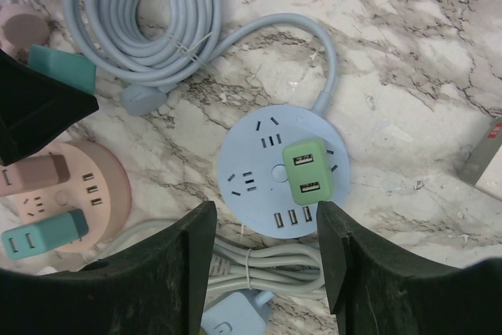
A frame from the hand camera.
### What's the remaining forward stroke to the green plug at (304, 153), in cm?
About 4.7 centimetres.

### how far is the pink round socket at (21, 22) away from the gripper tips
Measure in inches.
About 11.8 inches.

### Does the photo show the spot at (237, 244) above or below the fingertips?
Below.

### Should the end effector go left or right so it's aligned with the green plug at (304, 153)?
Right.

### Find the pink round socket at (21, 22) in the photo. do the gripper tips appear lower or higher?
Lower.

